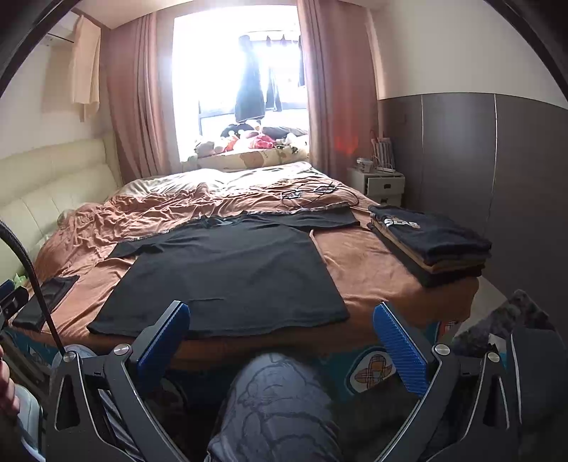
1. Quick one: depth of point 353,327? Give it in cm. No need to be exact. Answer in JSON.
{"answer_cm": 33}
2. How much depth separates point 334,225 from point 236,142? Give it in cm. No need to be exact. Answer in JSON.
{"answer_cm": 131}
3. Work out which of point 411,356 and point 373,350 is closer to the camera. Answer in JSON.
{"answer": "point 411,356"}
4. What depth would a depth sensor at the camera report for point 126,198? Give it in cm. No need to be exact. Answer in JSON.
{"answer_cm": 107}
